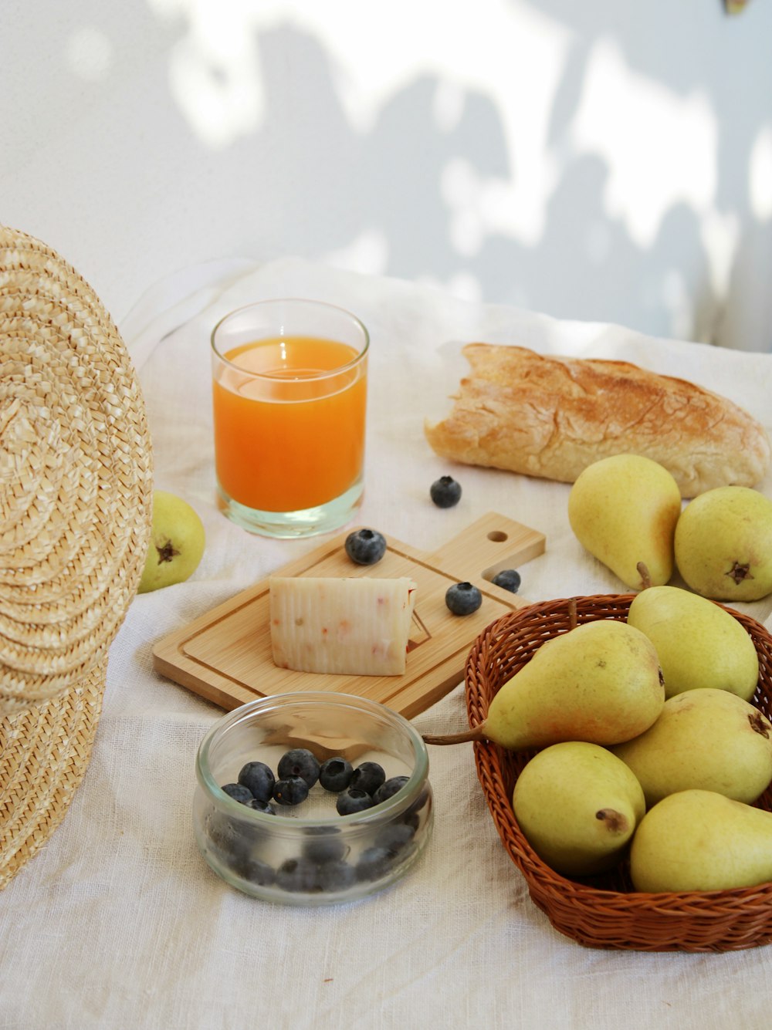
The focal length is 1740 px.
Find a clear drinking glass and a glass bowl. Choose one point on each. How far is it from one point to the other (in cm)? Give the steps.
Clear drinking glass: at (289, 415), depth ≈ 84.7 cm
Glass bowl: at (313, 824), depth ≈ 64.1 cm
Offset across the image ≈ 16.4 cm
Depth offset = 84.7 - 64.1 = 20.6 cm
Straight-line distance = √(offset across the image² + depth offset²) = √(16.4² + 20.6²) = 26.3 cm
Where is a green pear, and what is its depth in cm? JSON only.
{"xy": [576, 691], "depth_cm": 66.5}
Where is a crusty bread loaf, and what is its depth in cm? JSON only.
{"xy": [595, 420], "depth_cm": 90.9}
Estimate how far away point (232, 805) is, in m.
0.651
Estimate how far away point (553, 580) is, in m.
0.848
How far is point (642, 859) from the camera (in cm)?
63.0
